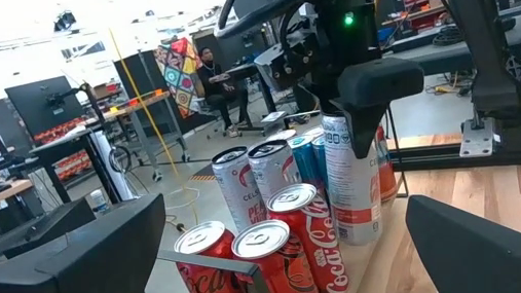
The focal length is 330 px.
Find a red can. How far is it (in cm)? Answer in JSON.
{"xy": [298, 207], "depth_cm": 32.7}
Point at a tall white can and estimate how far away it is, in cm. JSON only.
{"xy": [352, 173], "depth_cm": 35.7}
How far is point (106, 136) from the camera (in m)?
3.377
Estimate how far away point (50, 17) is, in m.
4.615
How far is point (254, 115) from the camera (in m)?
4.988
